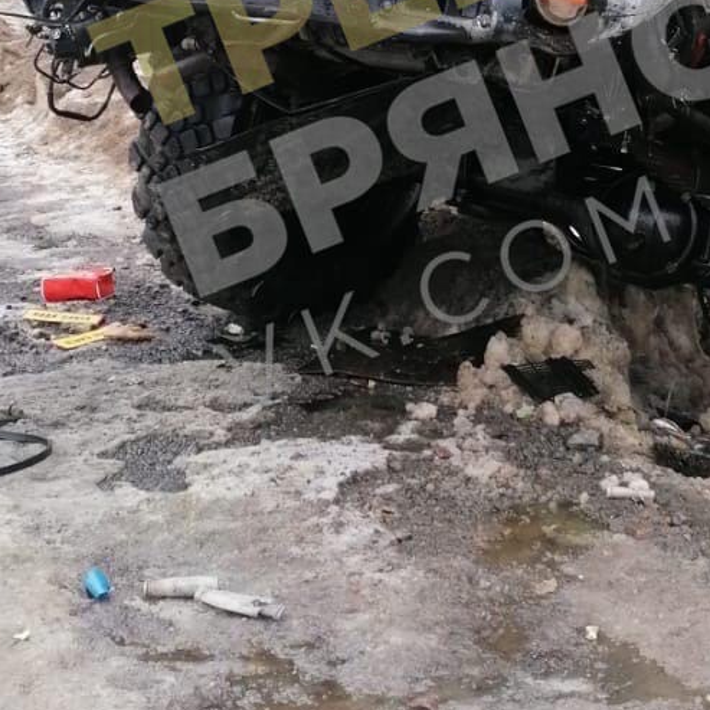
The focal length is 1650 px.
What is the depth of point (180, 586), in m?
3.279
